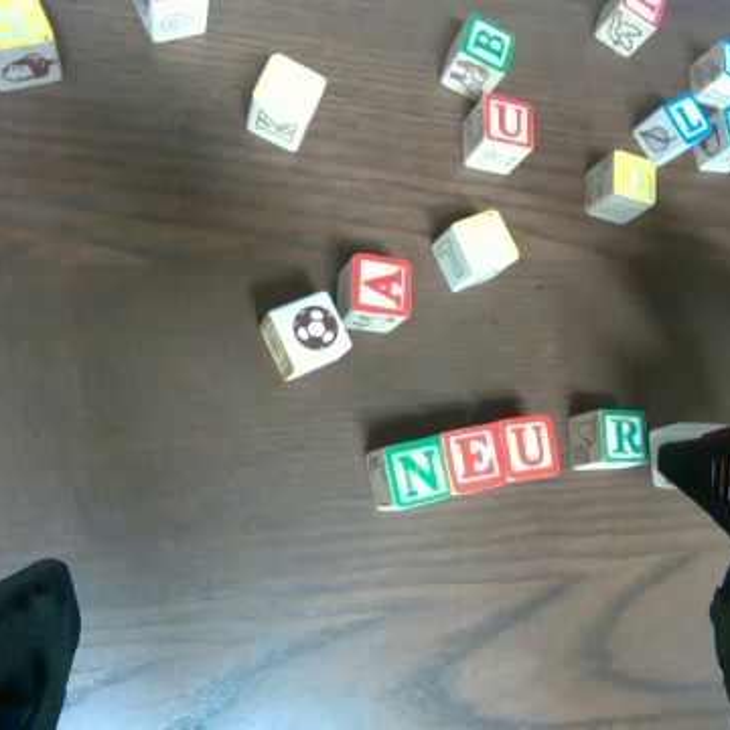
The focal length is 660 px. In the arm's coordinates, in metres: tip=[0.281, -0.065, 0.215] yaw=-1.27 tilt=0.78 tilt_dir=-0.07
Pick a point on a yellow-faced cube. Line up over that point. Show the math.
Yellow-faced cube: at (621, 175)
Going straight down, the gripper lands at: (222, 558)
Gap right in the picture: about 0.209 m
Gap up in the picture: about 0.216 m
Picture right, in the arm's axes = (cos(yaw), sin(yaw)) = (cos(-1.27), sin(-1.27)) = (0.296, -0.955)
Picture up, in the arm's axes = (-sin(yaw), cos(yaw)) = (0.955, 0.296)
Move = gap right * picture right + gap up * picture up = 0.209 * (0.296, -0.955) + 0.216 * (0.955, 0.296) = (0.268, -0.136) m
Goal = tip + move = (0.281, -0.065) + (0.268, -0.136) = (0.549, -0.201) m
Distance to move = sqrt(0.268^2 + (-0.136)^2) = 0.301 m
Lined up to begin with (within 0.02 m)? 0.301 >= 0.02, so no
